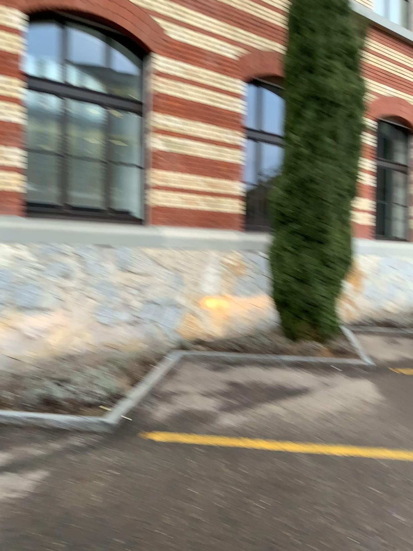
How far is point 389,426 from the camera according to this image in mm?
3773

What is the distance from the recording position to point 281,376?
4762 mm

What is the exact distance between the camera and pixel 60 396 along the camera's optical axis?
12.6ft

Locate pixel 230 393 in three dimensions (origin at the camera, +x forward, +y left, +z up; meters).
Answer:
(4.37, -0.24, -1.19)

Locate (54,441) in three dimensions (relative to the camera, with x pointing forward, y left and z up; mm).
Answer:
(3344, 1114, -1259)

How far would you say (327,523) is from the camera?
2312 millimetres

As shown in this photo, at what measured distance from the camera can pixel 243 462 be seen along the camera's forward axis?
3002 mm

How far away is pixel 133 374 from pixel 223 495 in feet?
7.03

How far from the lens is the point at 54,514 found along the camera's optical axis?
2.38m

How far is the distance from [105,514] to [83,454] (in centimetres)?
86

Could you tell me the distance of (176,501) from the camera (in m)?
2.51

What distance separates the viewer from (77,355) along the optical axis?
489cm

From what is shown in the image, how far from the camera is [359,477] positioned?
2824mm

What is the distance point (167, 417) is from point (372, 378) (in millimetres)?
2323

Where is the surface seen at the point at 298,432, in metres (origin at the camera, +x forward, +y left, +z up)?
(3.48, -0.71, -1.24)
